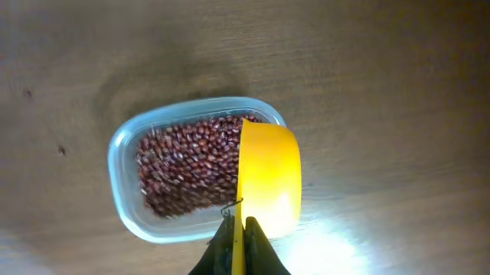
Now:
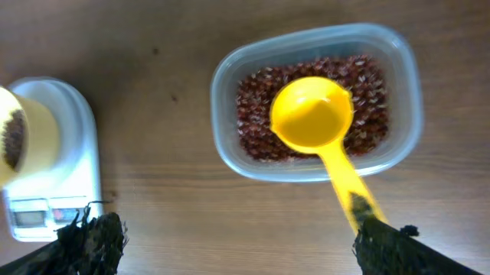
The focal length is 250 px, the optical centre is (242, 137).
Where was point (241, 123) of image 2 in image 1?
[144, 183]
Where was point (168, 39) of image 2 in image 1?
[48, 82]
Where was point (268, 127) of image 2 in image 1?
[173, 181]
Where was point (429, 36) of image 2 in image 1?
[300, 91]
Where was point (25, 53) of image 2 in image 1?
out of view
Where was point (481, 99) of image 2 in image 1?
[335, 141]
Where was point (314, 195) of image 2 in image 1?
hidden
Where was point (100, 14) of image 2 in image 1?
out of view
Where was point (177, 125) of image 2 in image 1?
[70, 179]
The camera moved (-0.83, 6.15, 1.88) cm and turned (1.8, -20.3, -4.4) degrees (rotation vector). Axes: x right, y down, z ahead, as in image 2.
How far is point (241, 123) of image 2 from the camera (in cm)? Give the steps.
Match in image 1: (144, 183)
Lens distortion: small
With the camera's turn undone = (144, 183) rotated by (-1.8, 20.3, 4.4) degrees = (234, 184)
Parallax in y = 184 - 123 = 61 px
Pixels from centre = 184 - 137 = 47 px
Depth = (focal length * move down - pixels from centre * move ahead) / parallax = (250 * 6.15 - 47 * 1.88) / 61 = (1537.5 - 88.36) / 61 = 1449.14 / 61 = 23.8 cm
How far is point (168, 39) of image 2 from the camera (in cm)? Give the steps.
Match in image 1: (48, 82)
Lens distortion: small
With the camera's turn undone = (48, 82) rotated by (-1.8, 20.3, 4.4) degrees = (167, 90)
Parallax in y = 90 - 39 = 51 px
Pixels from centre = 90 - 137 = -47 px
Depth = (focal length * move down - pixels from centre * move ahead) / parallax = (250 * 6.15 - (-47) * 1.88) / 51 = (1537.5 - (-88.36)) / 51 = 1625.86 / 51 = 31.9 cm
